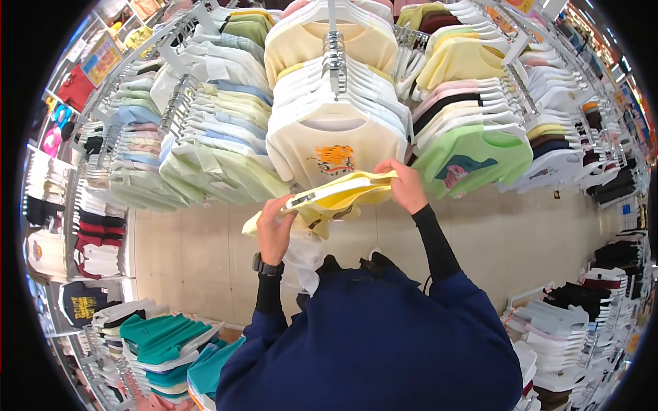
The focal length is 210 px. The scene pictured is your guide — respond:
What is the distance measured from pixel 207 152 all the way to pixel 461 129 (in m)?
0.75

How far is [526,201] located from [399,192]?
2.29 meters

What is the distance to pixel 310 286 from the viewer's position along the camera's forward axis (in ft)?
1.83

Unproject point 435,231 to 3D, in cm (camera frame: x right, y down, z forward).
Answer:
(18.6, 3.9, 40.3)

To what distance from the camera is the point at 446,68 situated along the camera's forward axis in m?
0.49

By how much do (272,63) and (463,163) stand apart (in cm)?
78.4

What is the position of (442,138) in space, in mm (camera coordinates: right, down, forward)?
(306, -232, 578)

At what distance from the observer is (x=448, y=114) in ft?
1.78

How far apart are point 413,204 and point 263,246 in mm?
296

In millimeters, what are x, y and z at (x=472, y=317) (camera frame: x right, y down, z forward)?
(216, 177, 276)

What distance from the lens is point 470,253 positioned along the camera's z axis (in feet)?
5.37

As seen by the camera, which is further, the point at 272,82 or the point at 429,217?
the point at 272,82

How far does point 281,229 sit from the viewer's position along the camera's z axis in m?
0.39

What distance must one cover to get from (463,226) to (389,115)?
1.40m

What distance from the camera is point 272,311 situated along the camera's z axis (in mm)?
399

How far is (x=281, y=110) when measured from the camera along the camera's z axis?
53.5 centimetres

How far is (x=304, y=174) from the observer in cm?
81.7

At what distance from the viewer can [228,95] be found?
534 mm

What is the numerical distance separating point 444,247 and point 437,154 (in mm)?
358
